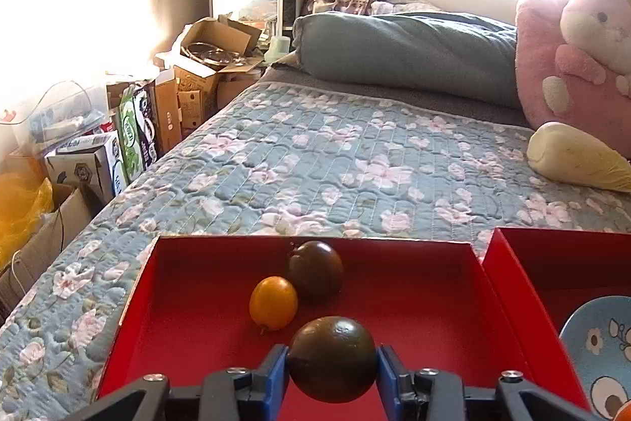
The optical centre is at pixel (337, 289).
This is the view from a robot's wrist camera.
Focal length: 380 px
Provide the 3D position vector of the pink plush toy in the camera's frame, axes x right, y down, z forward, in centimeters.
42.3, -36.7, 46.6

